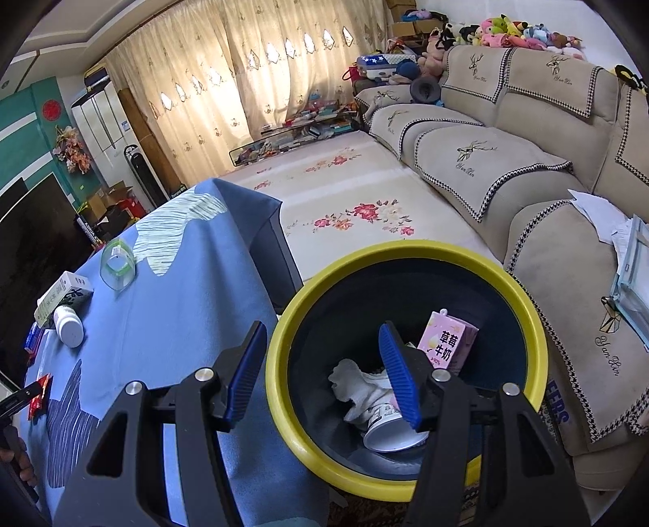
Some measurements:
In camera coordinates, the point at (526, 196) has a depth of 55 centimeters.
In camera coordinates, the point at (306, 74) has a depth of 201 centimeters.
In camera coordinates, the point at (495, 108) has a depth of 96 centimeters.
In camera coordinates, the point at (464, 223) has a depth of 90 centimeters.
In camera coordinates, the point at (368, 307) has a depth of 28 centimeters.
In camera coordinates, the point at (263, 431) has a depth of 14 centimeters.
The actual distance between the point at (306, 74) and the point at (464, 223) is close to 223 centimeters.
